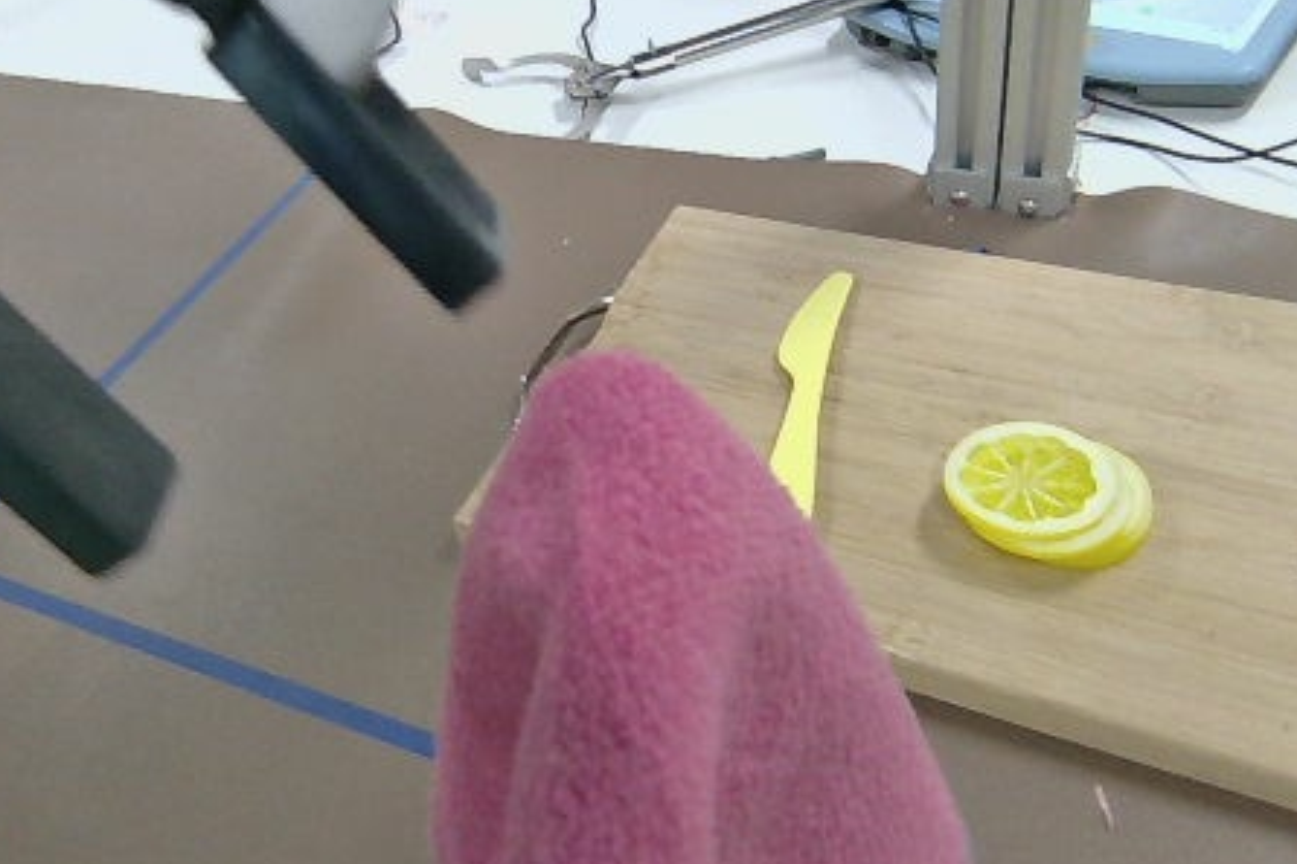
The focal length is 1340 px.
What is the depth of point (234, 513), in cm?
61.2
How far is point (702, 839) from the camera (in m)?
0.155
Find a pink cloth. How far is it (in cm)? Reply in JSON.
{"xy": [696, 813], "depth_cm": 15.5}
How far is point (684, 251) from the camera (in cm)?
67.7
